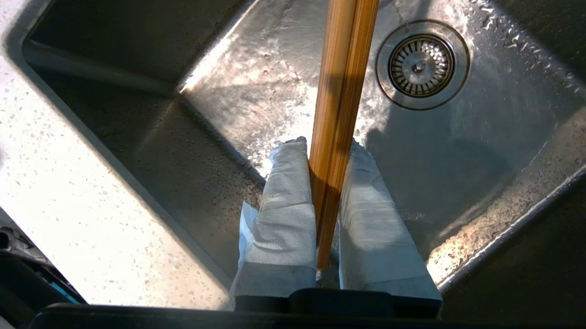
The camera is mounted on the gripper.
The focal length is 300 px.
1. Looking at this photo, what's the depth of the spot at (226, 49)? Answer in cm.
I'd say 44.3 cm.
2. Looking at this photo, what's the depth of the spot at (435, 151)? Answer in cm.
About 39.7 cm from the camera.
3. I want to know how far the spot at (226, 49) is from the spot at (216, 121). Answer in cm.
Around 10.9 cm, point to point.
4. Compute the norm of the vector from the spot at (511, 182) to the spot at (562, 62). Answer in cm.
That's roughly 15.9 cm.
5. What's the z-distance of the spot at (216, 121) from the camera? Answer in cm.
Somewhere near 44.6 cm.
